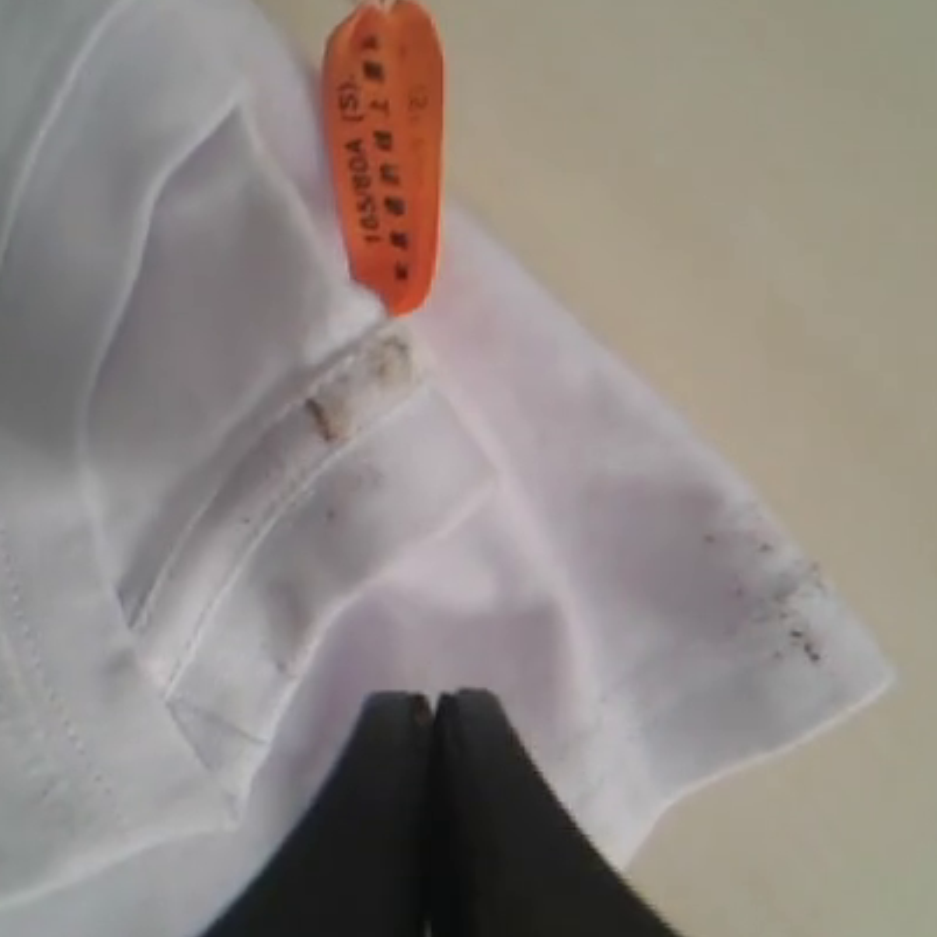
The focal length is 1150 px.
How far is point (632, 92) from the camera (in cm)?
20.4
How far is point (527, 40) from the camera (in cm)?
20.3
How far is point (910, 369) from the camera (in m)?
0.203
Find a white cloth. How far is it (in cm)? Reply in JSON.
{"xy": [75, 490], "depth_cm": 17.7}
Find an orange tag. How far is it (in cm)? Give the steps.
Location: (381, 59)
Opposite edges: (383, 5), (383, 301)
Span in the image = 301 − 5 = 296 px
Physical span ≈ 4.3 cm
Distance from the camera = focal length × physical span / span in the image = 1150 × 4.3 / 296 = 16.7 cm
